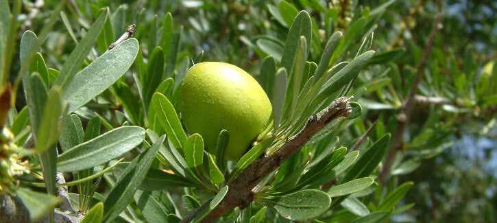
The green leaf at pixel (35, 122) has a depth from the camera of 17.7 cm.
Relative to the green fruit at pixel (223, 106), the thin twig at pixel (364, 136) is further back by 5.2 cm.
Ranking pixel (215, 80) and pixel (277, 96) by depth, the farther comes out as pixel (215, 80).
